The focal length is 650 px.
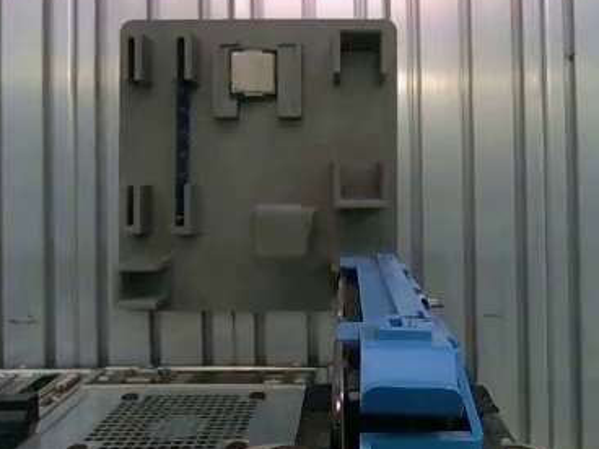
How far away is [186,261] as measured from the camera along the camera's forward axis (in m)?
0.493

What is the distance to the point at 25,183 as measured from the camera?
1.663 ft

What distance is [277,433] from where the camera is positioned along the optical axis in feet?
1.194

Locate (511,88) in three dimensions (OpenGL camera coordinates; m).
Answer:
(0.162, 0.104, -0.476)

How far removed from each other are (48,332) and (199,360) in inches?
4.61

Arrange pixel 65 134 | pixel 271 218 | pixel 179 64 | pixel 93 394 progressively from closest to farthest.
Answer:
pixel 271 218
pixel 93 394
pixel 179 64
pixel 65 134

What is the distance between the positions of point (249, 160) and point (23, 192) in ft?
0.578

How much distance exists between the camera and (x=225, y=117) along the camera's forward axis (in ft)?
1.569

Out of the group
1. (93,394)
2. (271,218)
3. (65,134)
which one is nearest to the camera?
(271,218)

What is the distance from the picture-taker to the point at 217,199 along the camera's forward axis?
488 mm

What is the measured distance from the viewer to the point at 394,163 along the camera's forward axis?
0.479 m

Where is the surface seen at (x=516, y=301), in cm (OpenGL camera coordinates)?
(16.5, -5.9, -48.6)

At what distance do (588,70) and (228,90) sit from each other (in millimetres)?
274

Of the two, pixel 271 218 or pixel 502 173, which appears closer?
pixel 271 218

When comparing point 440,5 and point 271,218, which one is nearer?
point 271,218

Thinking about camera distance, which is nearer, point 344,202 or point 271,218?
point 271,218

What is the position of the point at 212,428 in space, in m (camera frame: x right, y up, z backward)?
(-0.048, -0.113, -0.375)

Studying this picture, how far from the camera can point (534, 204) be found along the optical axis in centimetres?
48.0

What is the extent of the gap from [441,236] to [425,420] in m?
0.377

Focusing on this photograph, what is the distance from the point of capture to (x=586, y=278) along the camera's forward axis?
0.481 metres

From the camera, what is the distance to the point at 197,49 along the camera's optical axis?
0.475 meters

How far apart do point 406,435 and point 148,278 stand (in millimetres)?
379

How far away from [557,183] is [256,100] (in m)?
0.237
